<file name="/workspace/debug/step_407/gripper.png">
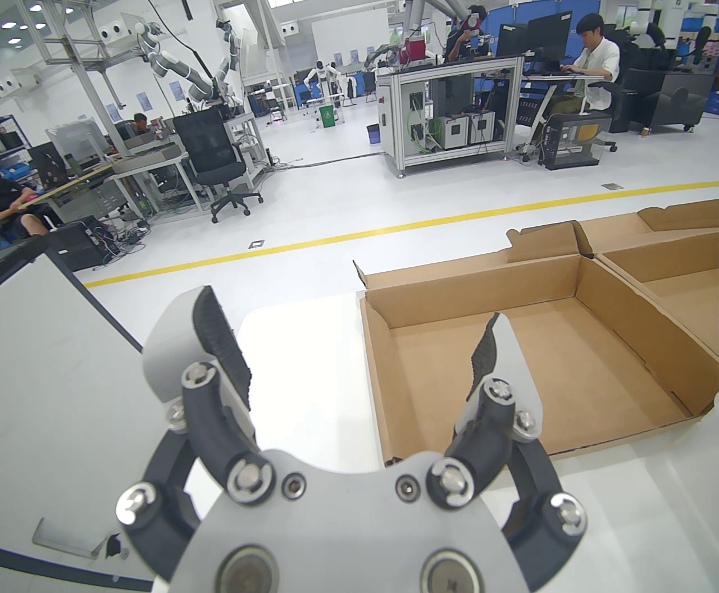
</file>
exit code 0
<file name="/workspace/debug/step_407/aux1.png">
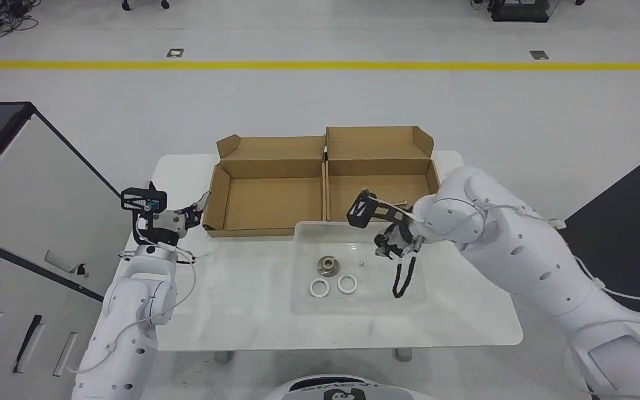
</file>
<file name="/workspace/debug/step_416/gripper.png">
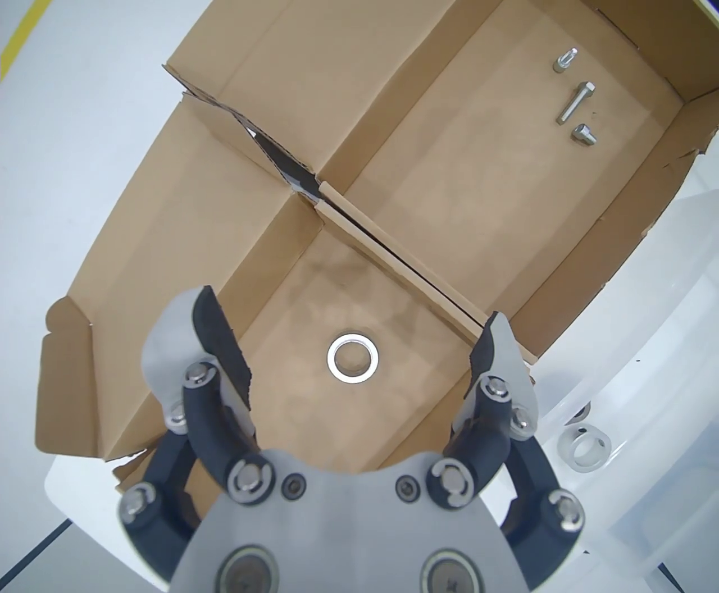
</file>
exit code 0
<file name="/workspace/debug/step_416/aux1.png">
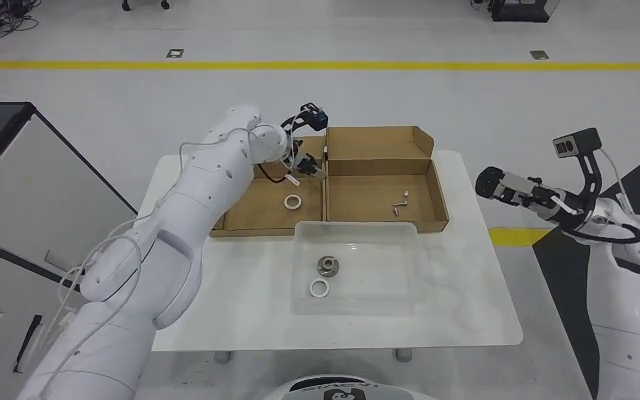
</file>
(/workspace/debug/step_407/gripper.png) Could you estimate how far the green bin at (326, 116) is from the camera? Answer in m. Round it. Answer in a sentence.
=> The camera is separated from the green bin at (326, 116) by 5.6 metres.
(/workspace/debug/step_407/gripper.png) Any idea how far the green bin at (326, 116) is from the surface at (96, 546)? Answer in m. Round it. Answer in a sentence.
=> The vector from the green bin at (326, 116) to the surface at (96, 546) has a length of 6.8 metres.
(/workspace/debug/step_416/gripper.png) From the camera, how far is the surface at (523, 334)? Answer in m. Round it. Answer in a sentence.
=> From the lens, the surface at (523, 334) is about 0.2 metres away.
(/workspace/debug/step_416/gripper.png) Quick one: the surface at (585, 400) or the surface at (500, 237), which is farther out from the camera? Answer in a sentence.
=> Checking the surface at (500, 237) against the surface at (585, 400), the farther from the camera turns out to be the surface at (500, 237).
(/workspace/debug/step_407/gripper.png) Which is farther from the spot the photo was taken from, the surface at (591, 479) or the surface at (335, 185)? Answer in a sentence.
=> Comparing how far the surface at (591, 479) and the surface at (335, 185) are from the camera, the farther is the surface at (335, 185).
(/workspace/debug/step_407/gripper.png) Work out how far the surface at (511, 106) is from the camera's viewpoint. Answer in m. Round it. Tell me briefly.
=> The depth of the surface at (511, 106) is 2.7 metres.
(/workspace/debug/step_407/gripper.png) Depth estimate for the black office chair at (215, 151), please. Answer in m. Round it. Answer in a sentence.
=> The estimated depth of the black office chair at (215, 151) from the camera is 2.9 metres.
